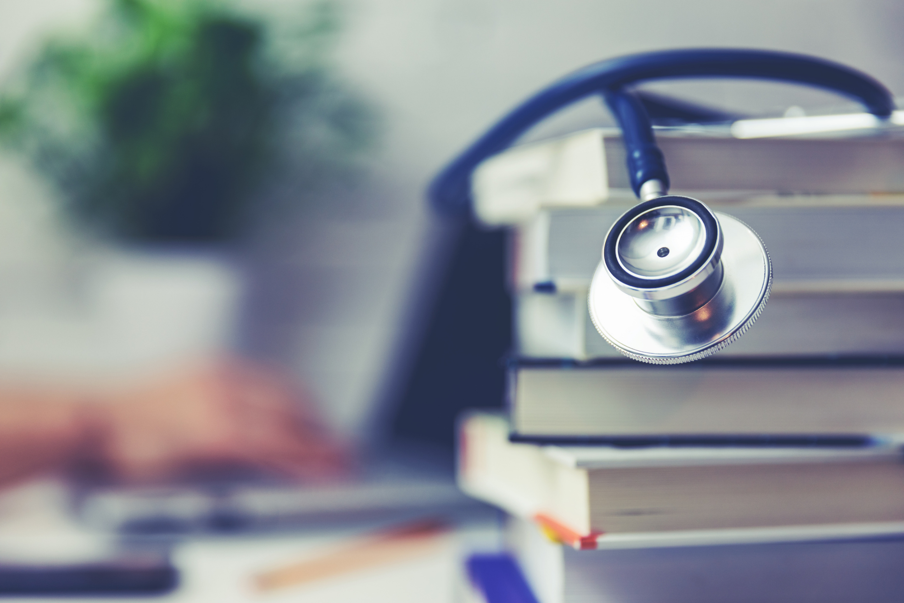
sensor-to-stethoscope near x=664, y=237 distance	25.5 centimetres
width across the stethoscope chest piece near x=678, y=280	4.6 centimetres
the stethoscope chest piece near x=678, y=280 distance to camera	24.3 centimetres
